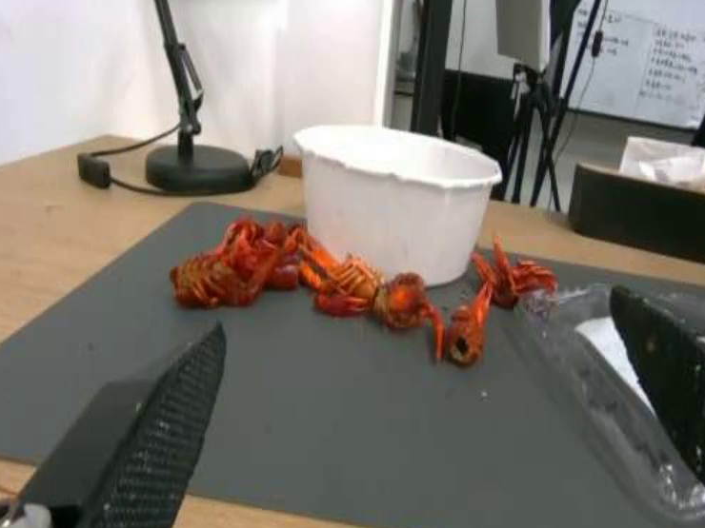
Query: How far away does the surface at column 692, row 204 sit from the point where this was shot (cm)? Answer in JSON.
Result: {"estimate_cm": 63.7}
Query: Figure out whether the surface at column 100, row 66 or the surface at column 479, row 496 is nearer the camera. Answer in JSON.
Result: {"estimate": "surface at column 479, row 496"}
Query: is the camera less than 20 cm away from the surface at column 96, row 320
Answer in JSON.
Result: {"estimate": false}
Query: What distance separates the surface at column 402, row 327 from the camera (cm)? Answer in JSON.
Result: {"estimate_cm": 39.7}
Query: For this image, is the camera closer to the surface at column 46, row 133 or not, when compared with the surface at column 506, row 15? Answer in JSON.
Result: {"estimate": true}
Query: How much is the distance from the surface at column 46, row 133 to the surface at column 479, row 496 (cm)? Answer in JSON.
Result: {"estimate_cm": 92.8}
